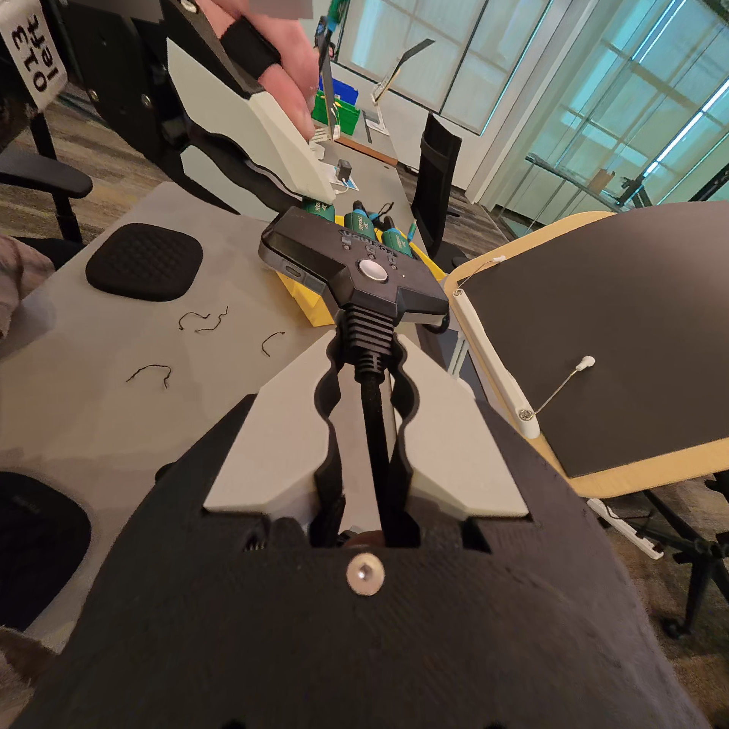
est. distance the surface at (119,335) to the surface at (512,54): 579.4 cm.
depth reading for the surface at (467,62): 399.3 cm.
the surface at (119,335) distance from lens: 38.9 cm.
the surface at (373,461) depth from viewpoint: 11.2 cm.
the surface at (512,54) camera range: 396.3 cm.
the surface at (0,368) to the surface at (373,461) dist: 43.1 cm.
